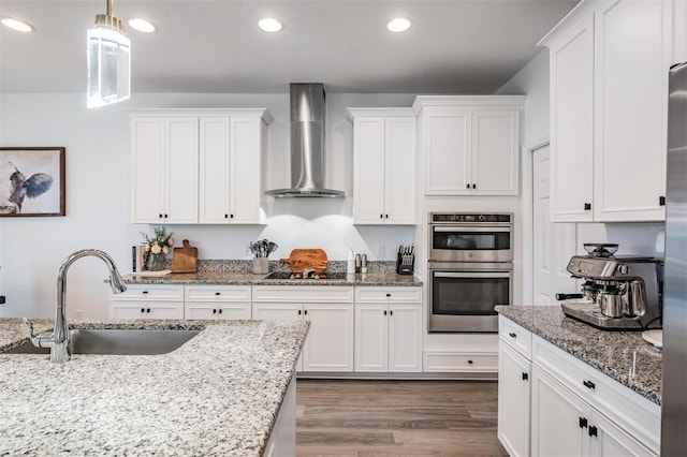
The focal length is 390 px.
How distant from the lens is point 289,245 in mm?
4035

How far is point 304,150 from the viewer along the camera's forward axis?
3.76 meters

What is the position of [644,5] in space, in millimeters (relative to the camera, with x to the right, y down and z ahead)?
(1219, -901, 1594)

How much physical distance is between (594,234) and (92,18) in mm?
3520

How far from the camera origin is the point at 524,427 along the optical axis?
1978mm

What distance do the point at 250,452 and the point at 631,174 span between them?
1.79 metres

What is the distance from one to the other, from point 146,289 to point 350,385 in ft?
6.40

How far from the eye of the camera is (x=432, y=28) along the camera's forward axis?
8.75 ft

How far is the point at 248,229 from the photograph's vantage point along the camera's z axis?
13.3 feet

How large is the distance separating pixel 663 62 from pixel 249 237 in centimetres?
343

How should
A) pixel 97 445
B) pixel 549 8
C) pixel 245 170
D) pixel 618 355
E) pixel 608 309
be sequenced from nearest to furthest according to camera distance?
1. pixel 97 445
2. pixel 618 355
3. pixel 608 309
4. pixel 549 8
5. pixel 245 170

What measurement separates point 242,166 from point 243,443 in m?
3.16

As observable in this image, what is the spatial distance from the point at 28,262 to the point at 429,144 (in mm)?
4214

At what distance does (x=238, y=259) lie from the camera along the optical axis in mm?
4047

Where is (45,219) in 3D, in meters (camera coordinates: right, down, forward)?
(-3.08, -0.09, 4.07)

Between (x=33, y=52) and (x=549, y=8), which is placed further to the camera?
(x=33, y=52)

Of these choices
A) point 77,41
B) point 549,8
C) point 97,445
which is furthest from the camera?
point 77,41

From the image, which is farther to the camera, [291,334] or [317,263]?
[317,263]

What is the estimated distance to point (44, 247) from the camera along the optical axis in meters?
4.08

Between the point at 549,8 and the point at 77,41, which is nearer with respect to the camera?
the point at 549,8

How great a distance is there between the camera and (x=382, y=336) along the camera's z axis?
3426 millimetres

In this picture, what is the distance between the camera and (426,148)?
3.41 metres

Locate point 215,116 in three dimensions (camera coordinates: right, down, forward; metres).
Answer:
(-1.20, -1.05, 3.70)
